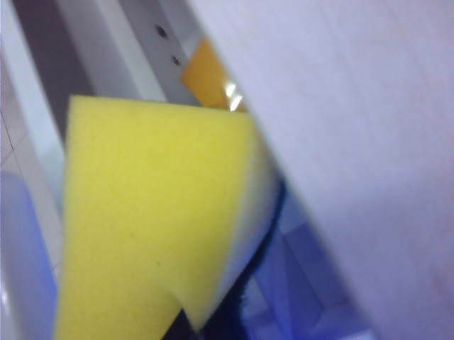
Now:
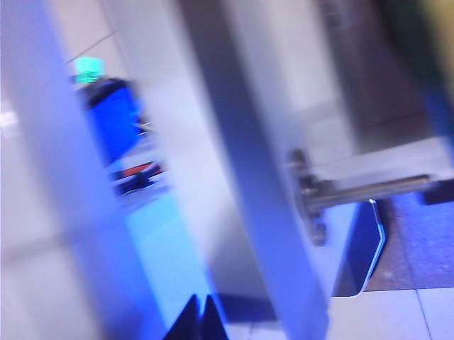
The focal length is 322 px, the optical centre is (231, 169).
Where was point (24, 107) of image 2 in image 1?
out of view
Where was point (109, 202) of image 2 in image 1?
out of view
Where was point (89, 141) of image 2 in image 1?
out of view
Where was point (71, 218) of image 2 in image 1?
out of view
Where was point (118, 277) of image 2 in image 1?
out of view
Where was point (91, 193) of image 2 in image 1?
out of view
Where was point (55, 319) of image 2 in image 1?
out of view
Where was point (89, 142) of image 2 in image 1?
out of view
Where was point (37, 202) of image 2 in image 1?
out of view
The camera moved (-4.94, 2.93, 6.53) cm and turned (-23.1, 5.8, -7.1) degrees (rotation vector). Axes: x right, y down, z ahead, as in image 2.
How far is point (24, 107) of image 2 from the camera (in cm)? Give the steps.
In image 1: out of view, so can't triangulate
Estimated depth ≈ 8.2 cm
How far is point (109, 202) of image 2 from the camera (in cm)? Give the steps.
In image 1: out of view, so can't triangulate
Estimated depth ≈ 9.5 cm
